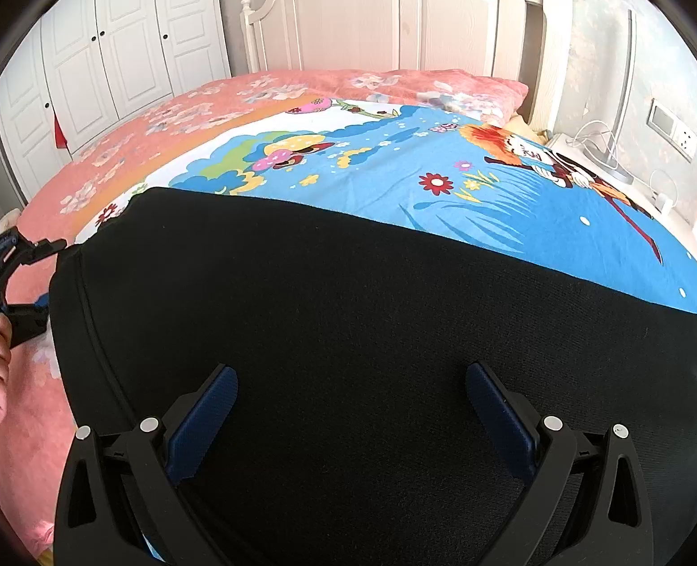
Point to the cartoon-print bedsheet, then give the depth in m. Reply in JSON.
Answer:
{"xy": [507, 202], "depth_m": 0.213}

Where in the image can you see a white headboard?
(374,32)

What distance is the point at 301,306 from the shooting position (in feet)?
0.45

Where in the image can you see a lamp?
[615, 140]

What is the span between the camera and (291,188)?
0.26 m

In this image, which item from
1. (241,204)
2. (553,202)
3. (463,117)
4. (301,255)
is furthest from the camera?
(463,117)

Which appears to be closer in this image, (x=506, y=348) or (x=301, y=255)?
(x=506, y=348)

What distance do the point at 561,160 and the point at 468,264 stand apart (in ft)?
1.10

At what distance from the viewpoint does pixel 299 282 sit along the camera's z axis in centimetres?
14.5

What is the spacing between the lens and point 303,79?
750mm

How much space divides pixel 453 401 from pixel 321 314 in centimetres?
7.3

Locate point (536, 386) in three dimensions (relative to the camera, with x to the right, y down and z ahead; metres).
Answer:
(0.085, 0.046, 0.097)

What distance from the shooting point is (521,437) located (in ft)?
0.20

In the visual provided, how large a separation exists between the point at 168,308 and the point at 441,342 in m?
0.15

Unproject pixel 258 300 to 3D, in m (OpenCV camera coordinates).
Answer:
(-0.047, 0.009, 0.141)

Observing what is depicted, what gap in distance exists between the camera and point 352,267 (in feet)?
0.48

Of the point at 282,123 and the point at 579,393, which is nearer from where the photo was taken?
the point at 579,393

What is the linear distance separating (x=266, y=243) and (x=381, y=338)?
0.09m

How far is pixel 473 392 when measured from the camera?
97 millimetres

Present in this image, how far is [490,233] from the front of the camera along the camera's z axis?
0.18 meters
